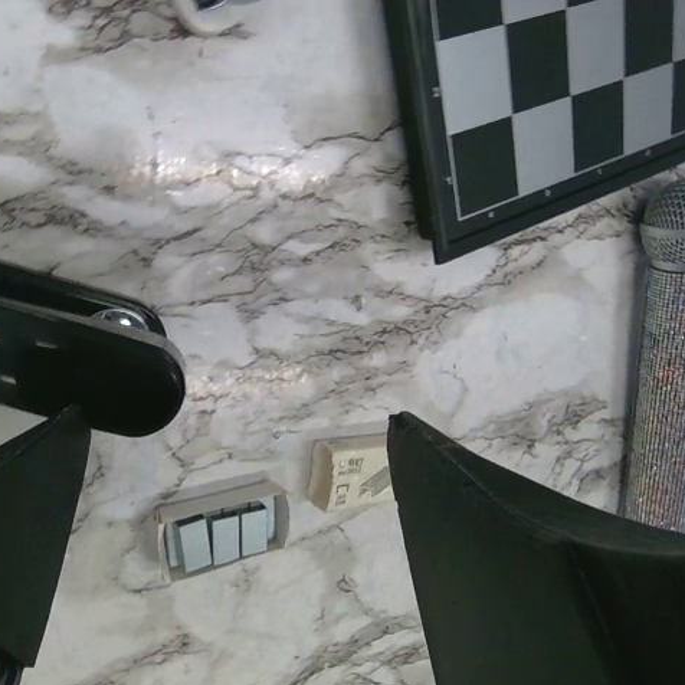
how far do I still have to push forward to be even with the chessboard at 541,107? Measured along the approach axis, the fingertips are short of the chessboard by 16.0 cm.
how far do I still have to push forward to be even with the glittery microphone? Measured along the approach axis, the fingertips are short of the glittery microphone by 10.8 cm.
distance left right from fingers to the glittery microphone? For the fingers to line up with the glittery microphone, the hand should shift 25.4 cm right.
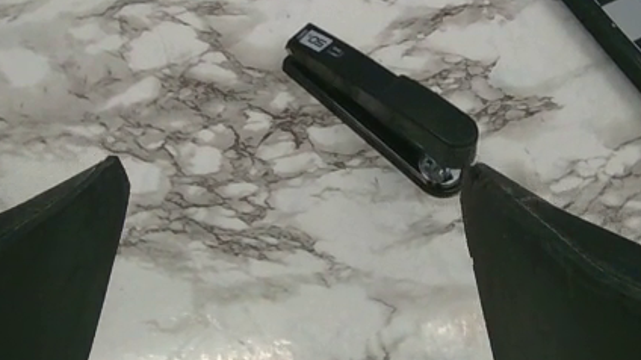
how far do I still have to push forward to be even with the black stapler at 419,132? Measured along the approach axis, the fingertips are short of the black stapler at 419,132 by 13.4 cm.
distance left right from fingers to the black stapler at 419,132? For the fingers to line up with the black stapler at 419,132, the hand should shift 6.8 cm right.
